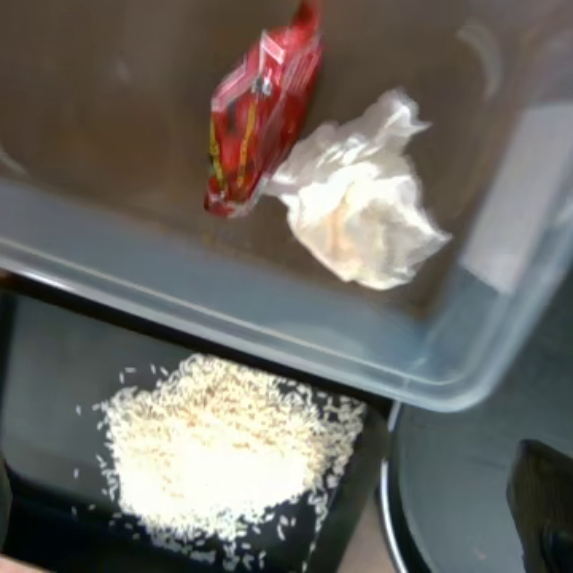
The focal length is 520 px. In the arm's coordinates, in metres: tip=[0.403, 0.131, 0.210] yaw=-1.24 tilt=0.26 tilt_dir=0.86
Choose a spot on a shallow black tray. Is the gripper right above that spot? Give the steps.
Shallow black tray: at (40, 347)
Going straight down, the gripper lands at: (310, 261)
Offset right in the image ≈ -0.175 m
Offset up in the image ≈ -0.063 m
Image right, in the arm's axes = (cos(yaw), sin(yaw)) = (cos(-1.24), sin(-1.24)) = (0.325, -0.946)
Image up, in the arm's axes = (-sin(yaw), cos(yaw)) = (0.946, 0.325)
Move = offset right * image right + offset up * image up = -0.175 * (0.325, -0.946) + (-0.063) * (0.946, 0.325) = (-0.116, 0.145) m
New position = tip + move = (0.403, 0.131) + (-0.116, 0.145) = (0.287, 0.276) m
Length of the move = sqrt((-0.116)^2 + 0.145^2) = 0.186 m
Lined up (within 0.02 m)? 0.186 >= 0.02, so no
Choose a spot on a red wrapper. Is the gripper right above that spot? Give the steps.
Red wrapper: at (263, 94)
Going straight down, the gripper lands at: (310, 261)
Offset right in the image ≈ -0.022 m
Offset up in the image ≈ 0.088 m
Image right, in the arm's axes = (cos(yaw), sin(yaw)) = (cos(-1.24), sin(-1.24)) = (0.325, -0.946)
Image up, in the arm's axes = (-sin(yaw), cos(yaw)) = (0.946, 0.325)
Move = offset right * image right + offset up * image up = -0.022 * (0.325, -0.946) + 0.088 * (0.946, 0.325) = (0.076, 0.049) m
New position = tip + move = (0.403, 0.131) + (0.076, 0.049) = (0.479, 0.180) m
Length of the move = sqrt(0.076^2 + 0.049^2) = 0.090 m
Lined up (within 0.02 m)? 0.090 >= 0.02, so no
